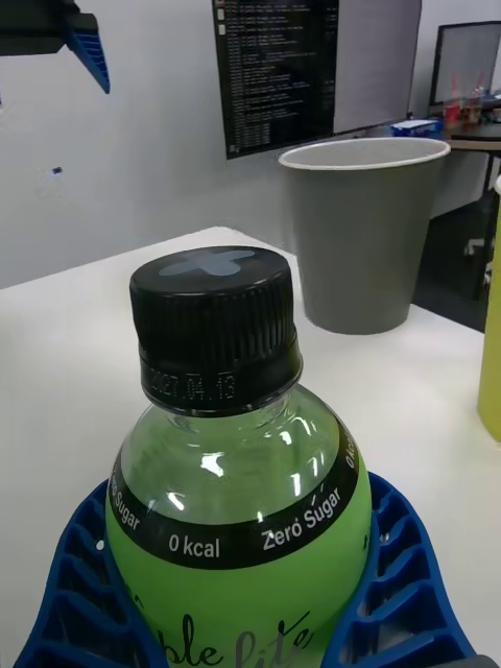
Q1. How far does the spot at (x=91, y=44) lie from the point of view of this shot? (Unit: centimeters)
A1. That's 43.0 cm.

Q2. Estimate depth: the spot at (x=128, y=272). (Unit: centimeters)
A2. It's 86.6 cm away.

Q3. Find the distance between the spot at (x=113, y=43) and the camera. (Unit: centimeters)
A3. Estimated at 147.8 cm.

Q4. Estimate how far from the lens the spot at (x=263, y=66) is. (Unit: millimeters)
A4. 1488 mm from the camera.

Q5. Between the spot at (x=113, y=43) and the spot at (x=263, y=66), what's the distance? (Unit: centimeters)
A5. roughly 55.5 cm

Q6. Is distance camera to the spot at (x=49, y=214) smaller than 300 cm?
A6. yes

